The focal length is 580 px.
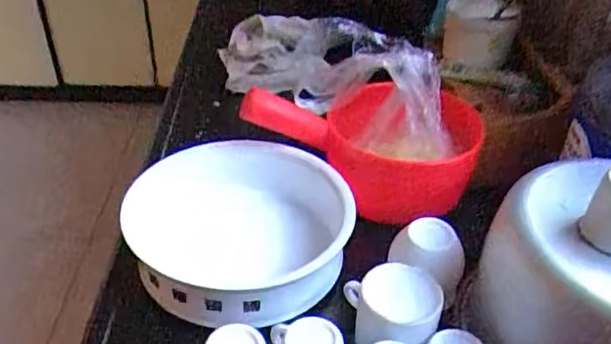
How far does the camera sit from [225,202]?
0.70 m

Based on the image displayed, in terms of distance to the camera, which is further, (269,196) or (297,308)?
(269,196)

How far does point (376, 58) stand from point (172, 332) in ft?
1.14

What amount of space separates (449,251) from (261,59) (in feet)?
1.59

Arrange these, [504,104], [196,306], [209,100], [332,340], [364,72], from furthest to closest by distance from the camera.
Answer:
[209,100] → [504,104] → [364,72] → [196,306] → [332,340]

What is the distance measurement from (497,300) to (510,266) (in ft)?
0.10

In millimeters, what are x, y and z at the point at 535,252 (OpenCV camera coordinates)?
(181, 64, 454)

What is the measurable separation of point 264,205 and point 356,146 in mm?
129

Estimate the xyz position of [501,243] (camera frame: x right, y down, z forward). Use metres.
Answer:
(0.167, 0.061, 0.494)

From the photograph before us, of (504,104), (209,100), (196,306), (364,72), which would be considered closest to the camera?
(196,306)

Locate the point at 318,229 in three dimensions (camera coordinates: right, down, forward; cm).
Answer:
(1.5, 6.7, 67.6)

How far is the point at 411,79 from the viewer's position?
611 mm

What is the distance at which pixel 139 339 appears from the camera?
1.769 ft

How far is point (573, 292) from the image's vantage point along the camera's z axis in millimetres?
430

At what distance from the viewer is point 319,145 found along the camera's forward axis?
0.68 meters

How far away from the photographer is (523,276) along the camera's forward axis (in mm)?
464

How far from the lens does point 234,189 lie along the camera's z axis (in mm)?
688

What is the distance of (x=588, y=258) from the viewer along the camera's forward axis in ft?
1.42

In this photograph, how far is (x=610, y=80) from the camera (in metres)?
0.58

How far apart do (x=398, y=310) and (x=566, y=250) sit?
0.16 metres

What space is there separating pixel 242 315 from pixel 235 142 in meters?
0.22

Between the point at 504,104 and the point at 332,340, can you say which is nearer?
the point at 332,340

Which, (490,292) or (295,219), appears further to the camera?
(295,219)
